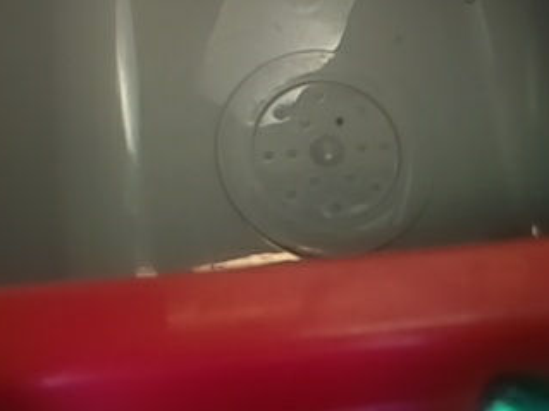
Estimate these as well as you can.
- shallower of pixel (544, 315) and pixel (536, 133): Pixel (544, 315).
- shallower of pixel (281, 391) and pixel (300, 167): Pixel (281, 391).
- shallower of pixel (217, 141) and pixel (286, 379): Pixel (286, 379).
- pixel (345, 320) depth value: 6.2 centimeters.
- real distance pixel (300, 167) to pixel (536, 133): 6.3 centimeters.
